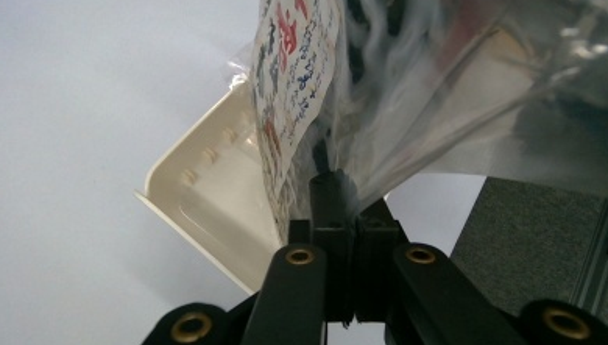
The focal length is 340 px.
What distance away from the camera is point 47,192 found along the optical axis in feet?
0.91

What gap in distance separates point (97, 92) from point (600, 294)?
140.7 cm

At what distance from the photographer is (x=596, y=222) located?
111.9 centimetres

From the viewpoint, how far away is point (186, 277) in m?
0.27

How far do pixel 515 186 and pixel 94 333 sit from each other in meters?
1.24

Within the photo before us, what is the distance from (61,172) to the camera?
0.29 m

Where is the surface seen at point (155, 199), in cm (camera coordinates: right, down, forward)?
(-10.5, 1.9, 24.1)

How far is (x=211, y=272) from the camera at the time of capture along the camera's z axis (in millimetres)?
271

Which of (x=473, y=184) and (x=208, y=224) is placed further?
(x=473, y=184)

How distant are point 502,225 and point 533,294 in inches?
8.67

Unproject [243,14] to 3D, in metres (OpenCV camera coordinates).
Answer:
(-0.064, -0.169, 0.367)

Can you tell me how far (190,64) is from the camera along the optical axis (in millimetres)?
337

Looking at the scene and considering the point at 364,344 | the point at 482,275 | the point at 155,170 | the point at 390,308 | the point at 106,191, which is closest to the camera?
the point at 390,308

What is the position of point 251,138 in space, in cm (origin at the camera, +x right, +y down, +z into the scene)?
(-4.7, -3.1, 31.2)

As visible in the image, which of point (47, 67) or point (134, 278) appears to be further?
point (47, 67)

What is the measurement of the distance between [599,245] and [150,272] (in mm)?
1382

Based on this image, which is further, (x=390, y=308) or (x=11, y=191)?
(x=11, y=191)

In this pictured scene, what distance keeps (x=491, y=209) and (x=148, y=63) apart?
110.2 cm

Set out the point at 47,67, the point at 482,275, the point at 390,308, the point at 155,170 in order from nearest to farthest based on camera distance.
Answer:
1. the point at 390,308
2. the point at 155,170
3. the point at 47,67
4. the point at 482,275

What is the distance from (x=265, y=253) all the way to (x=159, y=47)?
22.9 centimetres

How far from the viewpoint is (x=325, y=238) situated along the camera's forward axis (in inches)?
3.12

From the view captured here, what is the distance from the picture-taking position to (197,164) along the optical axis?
0.934 feet

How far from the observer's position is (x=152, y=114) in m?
0.31
